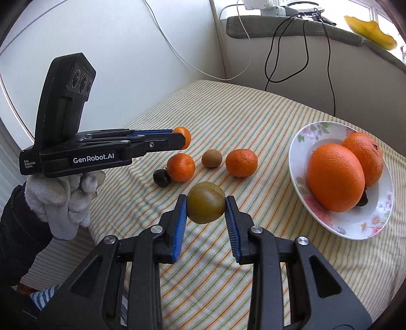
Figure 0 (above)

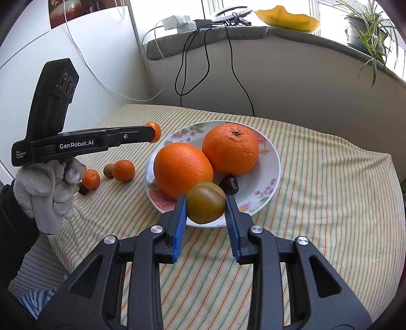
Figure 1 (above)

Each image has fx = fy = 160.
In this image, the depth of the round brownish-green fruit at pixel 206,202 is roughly four inches.
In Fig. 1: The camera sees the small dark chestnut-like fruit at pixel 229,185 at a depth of seven inches.
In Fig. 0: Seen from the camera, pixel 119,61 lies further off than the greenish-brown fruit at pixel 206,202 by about six inches.
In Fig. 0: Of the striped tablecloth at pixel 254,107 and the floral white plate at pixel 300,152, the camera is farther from the striped tablecloth.
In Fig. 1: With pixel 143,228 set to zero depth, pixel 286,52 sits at four inches.
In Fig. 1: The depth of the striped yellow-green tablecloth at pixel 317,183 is seven inches.
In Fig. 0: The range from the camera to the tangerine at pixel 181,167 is seven inches.
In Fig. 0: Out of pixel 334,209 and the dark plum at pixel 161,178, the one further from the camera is the dark plum at pixel 161,178.
